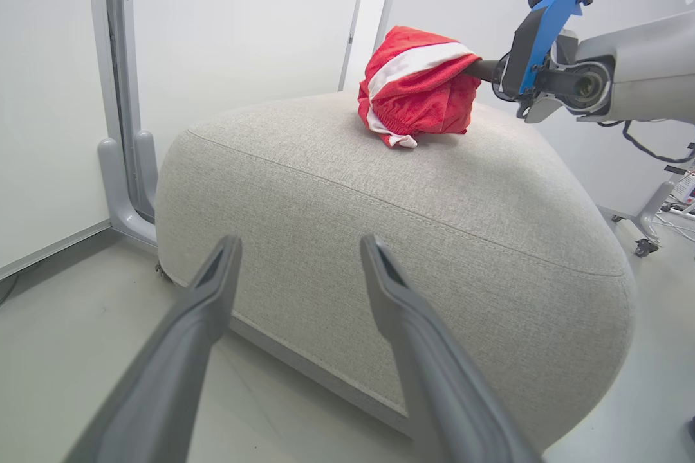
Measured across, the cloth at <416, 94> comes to 5 inches.
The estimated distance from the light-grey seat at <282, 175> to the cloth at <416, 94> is 7 inches.
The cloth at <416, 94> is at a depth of 13 inches.
